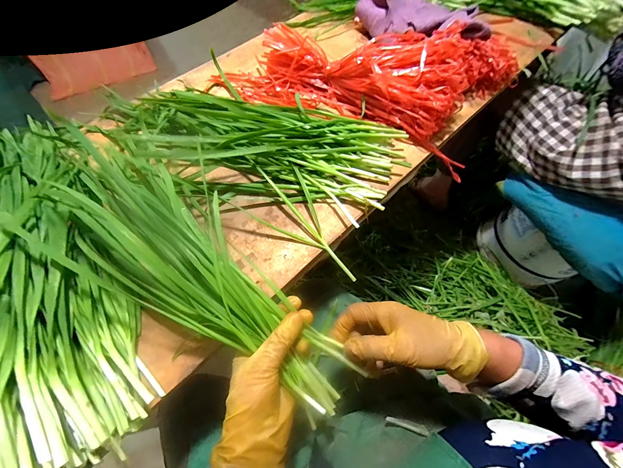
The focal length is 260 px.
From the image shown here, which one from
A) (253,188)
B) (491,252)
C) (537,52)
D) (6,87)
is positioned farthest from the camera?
(6,87)

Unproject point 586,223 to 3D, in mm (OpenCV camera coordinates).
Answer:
(609, -23, 580)

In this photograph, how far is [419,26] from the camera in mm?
476

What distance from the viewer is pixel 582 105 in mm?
586

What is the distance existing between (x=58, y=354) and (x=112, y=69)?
1916mm

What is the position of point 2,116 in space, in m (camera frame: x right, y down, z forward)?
(-1.754, -0.663, 1.486)

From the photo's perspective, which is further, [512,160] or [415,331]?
[512,160]

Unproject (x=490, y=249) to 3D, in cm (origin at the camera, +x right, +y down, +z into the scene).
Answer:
(65.1, 5.7, 95.3)

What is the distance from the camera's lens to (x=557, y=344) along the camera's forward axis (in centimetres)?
56.6

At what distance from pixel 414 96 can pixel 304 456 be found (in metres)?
0.501

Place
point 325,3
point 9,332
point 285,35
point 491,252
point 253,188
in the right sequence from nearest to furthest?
point 9,332
point 253,188
point 285,35
point 325,3
point 491,252

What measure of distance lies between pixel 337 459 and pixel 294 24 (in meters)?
0.789

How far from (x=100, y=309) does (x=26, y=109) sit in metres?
1.983

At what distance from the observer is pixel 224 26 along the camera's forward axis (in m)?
1.805

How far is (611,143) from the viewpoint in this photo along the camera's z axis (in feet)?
1.678

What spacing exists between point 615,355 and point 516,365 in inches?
35.53

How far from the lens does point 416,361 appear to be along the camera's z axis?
0.250 metres

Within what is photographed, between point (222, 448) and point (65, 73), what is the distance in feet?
7.062

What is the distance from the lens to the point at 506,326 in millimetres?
570

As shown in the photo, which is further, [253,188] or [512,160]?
[512,160]

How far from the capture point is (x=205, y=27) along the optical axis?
1722 millimetres

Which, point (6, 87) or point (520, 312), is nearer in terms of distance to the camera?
point (520, 312)

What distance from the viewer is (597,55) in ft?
1.897
